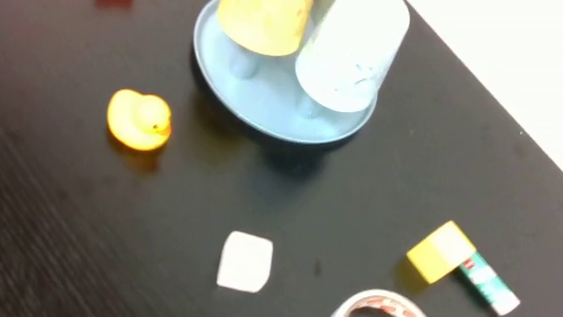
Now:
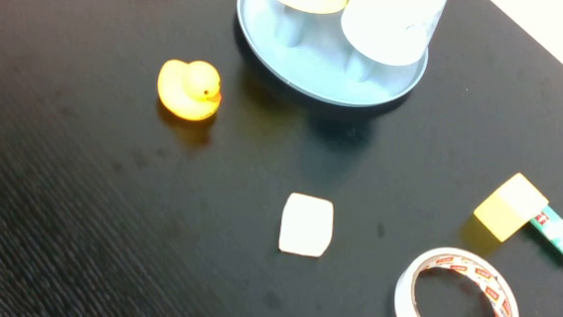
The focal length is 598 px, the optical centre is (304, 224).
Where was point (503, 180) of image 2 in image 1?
[436, 226]
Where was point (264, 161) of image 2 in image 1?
[210, 194]
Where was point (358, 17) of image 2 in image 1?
[310, 62]
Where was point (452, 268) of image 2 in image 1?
[382, 308]
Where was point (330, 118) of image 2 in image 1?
[278, 153]
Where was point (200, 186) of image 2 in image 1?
[144, 217]
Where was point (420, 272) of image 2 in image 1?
[351, 312]
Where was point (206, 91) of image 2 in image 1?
[155, 126]
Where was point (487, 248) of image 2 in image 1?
[416, 289]
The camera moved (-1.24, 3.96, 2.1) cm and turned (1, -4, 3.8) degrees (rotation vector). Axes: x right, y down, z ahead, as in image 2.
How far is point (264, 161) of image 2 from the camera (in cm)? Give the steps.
Match in image 1: (210, 194)
Lens distortion: small
Corrected for the turn = (210, 194) rotated by (-1, 4, -3.8) degrees = (251, 210)
Parallax in y = 210 - 161 = 49 px
Pixels from centre = 210 - 224 = -14 px
Depth = (focal length * move down - pixels from centre * move ahead) / parallax = (598 * 3.96 - (-14) * 2.1) / 49 = (2368.08 - (-29.4)) / 49 = 2397.48 / 49 = 48.9 cm
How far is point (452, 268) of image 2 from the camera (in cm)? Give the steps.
Match in image 1: (382, 308)
Lens distortion: small
Corrected for the turn = (382, 308) rotated by (-1, 4, -3.8) degrees = (431, 313)
Parallax in y = 313 - 268 = 45 px
Pixels from centre = 313 - 224 = 89 px
Depth = (focal length * move down - pixels from centre * move ahead) / parallax = (598 * 3.96 - 89 * 2.1) / 45 = (2368.08 - 186.9) / 45 = 2181.18 / 45 = 48.5 cm
